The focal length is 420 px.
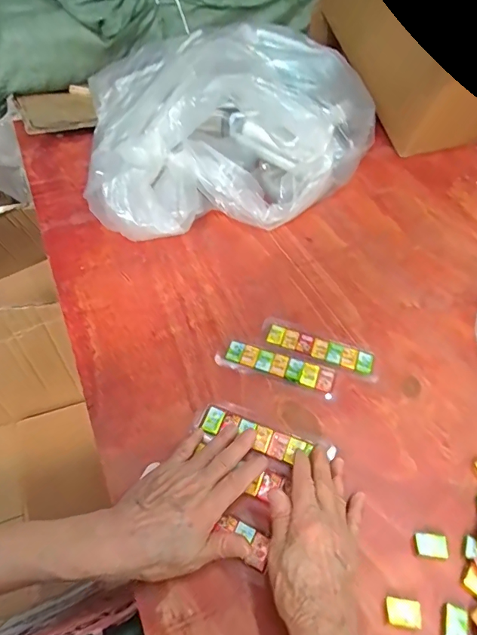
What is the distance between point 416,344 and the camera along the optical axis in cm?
50.1

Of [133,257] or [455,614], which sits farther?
[133,257]

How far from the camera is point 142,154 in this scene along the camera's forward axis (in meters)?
0.604

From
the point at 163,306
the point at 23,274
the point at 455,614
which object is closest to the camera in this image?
the point at 455,614

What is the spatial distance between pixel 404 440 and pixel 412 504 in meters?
0.063

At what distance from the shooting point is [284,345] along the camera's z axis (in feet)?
1.593

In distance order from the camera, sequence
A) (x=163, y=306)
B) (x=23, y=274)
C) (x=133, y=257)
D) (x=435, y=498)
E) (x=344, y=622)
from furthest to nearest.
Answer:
(x=23, y=274)
(x=133, y=257)
(x=163, y=306)
(x=435, y=498)
(x=344, y=622)

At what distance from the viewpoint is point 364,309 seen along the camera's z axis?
1.733ft

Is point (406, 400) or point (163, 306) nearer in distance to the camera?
point (406, 400)

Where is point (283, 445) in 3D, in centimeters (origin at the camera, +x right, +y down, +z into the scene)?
(4.4, 12.4, 41.2)

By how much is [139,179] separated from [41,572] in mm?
428

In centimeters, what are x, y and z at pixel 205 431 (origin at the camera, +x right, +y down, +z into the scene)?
(-3.2, 11.2, 41.9)

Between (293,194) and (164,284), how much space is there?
0.226 m

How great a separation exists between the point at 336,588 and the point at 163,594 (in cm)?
13.7

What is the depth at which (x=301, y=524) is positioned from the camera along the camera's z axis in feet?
1.080

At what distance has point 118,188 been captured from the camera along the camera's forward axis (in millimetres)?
502

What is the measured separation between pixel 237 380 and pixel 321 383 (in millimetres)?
90

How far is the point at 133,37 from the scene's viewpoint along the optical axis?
0.790 meters

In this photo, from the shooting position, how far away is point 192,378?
45.7 centimetres

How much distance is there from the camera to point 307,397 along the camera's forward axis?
1.475ft

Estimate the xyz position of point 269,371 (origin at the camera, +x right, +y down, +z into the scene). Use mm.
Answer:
(34, 59, 463)

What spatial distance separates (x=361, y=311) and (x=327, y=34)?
72.2 cm

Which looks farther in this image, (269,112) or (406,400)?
(269,112)
